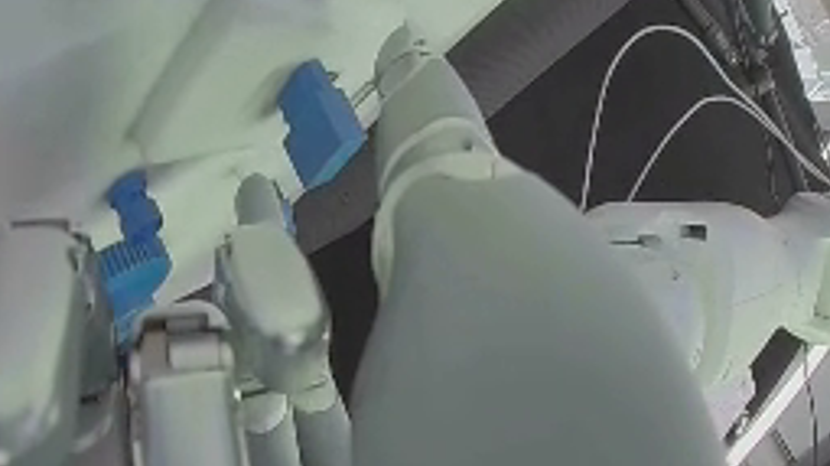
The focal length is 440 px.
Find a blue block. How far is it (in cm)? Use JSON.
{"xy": [320, 125], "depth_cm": 13.2}
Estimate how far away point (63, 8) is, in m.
0.060
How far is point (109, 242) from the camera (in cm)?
14.6
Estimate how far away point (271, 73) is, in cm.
12.1
